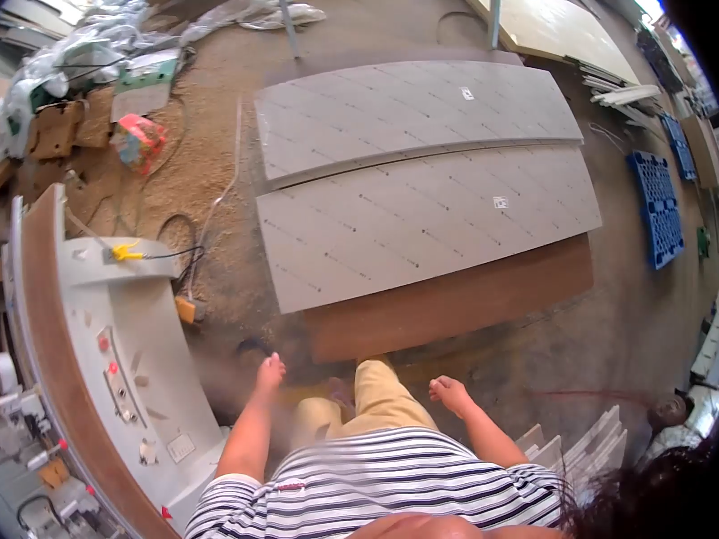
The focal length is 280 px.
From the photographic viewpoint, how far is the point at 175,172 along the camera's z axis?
3.783 feet

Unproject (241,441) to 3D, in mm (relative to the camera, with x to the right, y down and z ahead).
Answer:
(-193, 295, 369)

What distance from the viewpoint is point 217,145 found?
1.15 m

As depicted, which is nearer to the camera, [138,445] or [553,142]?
[138,445]

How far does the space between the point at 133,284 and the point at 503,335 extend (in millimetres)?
1630

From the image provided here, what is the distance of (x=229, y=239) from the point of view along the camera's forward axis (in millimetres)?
1199

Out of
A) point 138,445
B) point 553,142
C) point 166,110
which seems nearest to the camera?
point 138,445

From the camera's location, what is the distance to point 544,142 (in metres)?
0.82

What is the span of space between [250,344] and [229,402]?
33.3cm

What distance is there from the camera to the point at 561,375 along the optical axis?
1.17 m

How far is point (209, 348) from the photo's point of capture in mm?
1158

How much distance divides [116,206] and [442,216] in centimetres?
166.7

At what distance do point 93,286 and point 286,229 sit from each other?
0.73 metres

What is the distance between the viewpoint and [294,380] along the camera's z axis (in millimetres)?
1187

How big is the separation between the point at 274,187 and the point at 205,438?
116.6 centimetres

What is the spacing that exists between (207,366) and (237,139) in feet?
3.73

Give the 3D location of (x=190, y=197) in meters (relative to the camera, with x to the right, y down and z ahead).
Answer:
(-0.847, -0.368, 1.171)

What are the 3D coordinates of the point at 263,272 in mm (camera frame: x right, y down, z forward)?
(-433, 13, 1192)

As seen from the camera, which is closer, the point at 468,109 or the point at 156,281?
the point at 468,109

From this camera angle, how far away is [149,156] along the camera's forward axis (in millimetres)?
1104

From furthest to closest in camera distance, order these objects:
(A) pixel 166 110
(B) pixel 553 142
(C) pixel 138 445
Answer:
(A) pixel 166 110, (B) pixel 553 142, (C) pixel 138 445

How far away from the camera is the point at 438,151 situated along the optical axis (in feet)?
2.65
